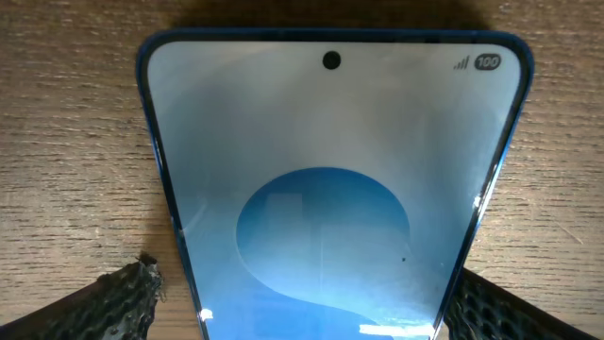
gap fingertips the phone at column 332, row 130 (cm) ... 5.3
